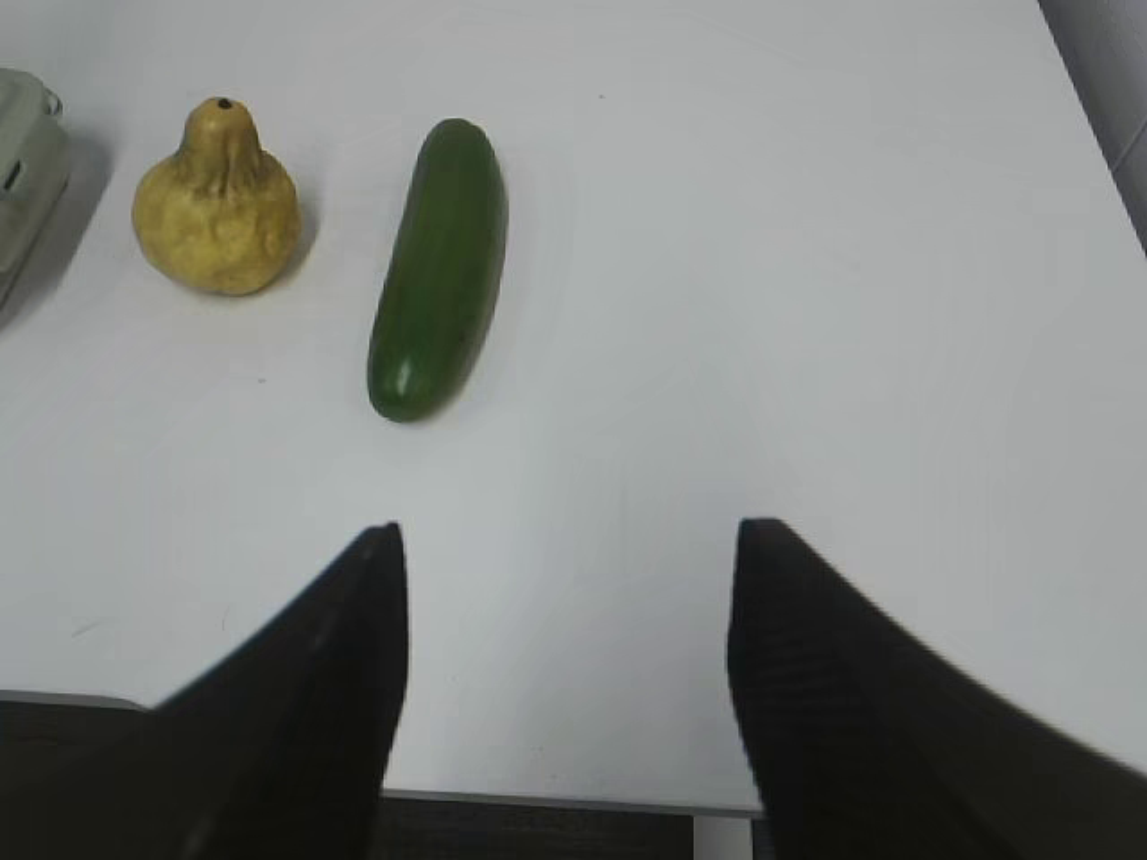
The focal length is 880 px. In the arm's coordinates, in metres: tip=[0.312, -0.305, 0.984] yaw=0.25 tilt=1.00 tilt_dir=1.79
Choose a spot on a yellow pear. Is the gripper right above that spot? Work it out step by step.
Yellow pear: at (217, 223)
Where the gripper would land: (528, 817)
Offset right in the image ≈ -0.140 m
Offset up in the image ≈ 0.234 m
Image right, in the arm's axes = (cos(yaw), sin(yaw)) = (cos(0.25), sin(0.25)) = (0.969, 0.247)
Image up, in the arm's axes = (-sin(yaw), cos(yaw)) = (-0.247, 0.969)
Move = offset right × image right + offset up × image up = -0.140 × (0.969, 0.247) + 0.234 × (-0.247, 0.969) = (-0.193, 0.192) m
Goal = tip + move = (0.312, -0.305) + (-0.193, 0.192) = (0.119, -0.113) m
Distance to move = √((-0.193)² + 0.192²) = 0.272 m
Lined up (within 0.02 m)? 0.272 ≥ 0.02, so no
